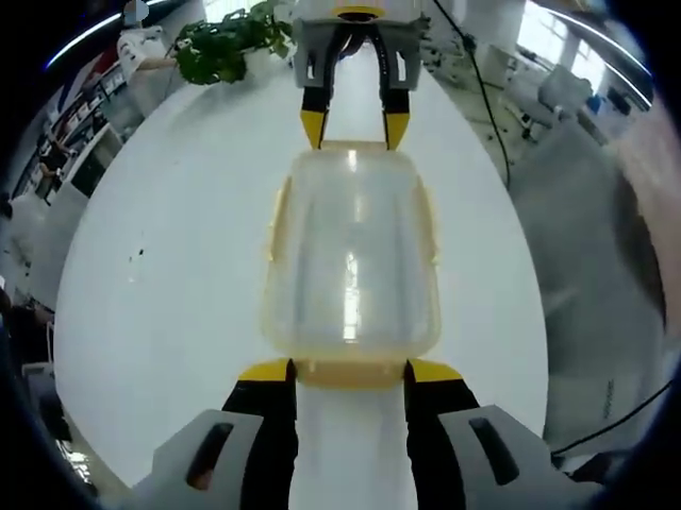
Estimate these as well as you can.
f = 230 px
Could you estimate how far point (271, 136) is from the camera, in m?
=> The depth is 0.343 m.
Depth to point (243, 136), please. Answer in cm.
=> Depth: 35.3 cm.
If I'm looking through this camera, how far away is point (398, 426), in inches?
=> Its depth is about 6.5 in.
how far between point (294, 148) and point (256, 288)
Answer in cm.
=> Best guess: 22.7 cm.
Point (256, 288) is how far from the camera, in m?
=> It's about 0.228 m away.
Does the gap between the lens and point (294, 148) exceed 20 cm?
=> yes
